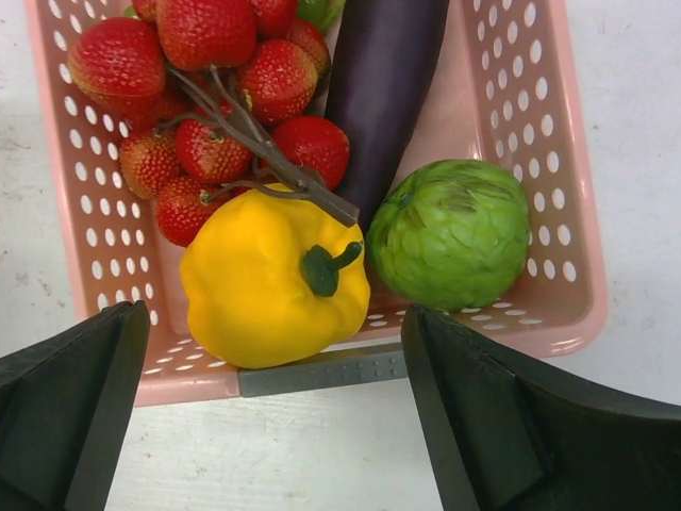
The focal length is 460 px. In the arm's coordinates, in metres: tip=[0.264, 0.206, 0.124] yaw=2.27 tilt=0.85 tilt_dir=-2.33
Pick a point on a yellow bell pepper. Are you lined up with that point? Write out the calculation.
Yellow bell pepper: pixel (271, 266)
Spot straight below the gripper: (280, 304)
Offset right in the image ≈ -0.003 m
Offset up in the image ≈ 0.014 m
Image right, in the arm's axes = (cos(yaw), sin(yaw)) = (cos(2.27), sin(2.27)) = (-0.644, 0.765)
Image up, in the arm's axes = (-sin(yaw), cos(yaw)) = (-0.765, -0.644)
Move = offset right × image right + offset up × image up = -0.003 × (-0.644, 0.765) + 0.014 × (-0.765, -0.644) = (-0.009, -0.011) m
New position = tip + move = (0.264, 0.206) + (-0.009, -0.011) = (0.255, 0.195) m
Length of the move = √((-0.009)² + (-0.011)²) = 0.014 m
Lined up (within 0.02 m)? 0.014 < 0.02, so yes
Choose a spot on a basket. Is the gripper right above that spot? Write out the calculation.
Basket: pixel (500, 116)
Spot straight below the gripper: (280, 304)
Offset right in the image ≈ 0.099 m
Offset up in the image ≈ 0.084 m
Image right, in the arm's axes = (cos(yaw), sin(yaw)) = (cos(2.27), sin(2.27)) = (-0.644, 0.765)
Image up, in the arm's axes = (-sin(yaw), cos(yaw)) = (-0.765, -0.644)
Move = offset right × image right + offset up × image up = 0.099 × (-0.644, 0.765) + 0.084 × (-0.765, -0.644) = (-0.128, 0.022) m
New position = tip + move = (0.264, 0.206) + (-0.128, 0.022) = (0.136, 0.228) m
Length of the move = √((-0.128)² + 0.022²) = 0.130 m
Lined up (within 0.02 m)? 0.130 ≥ 0.02, so no
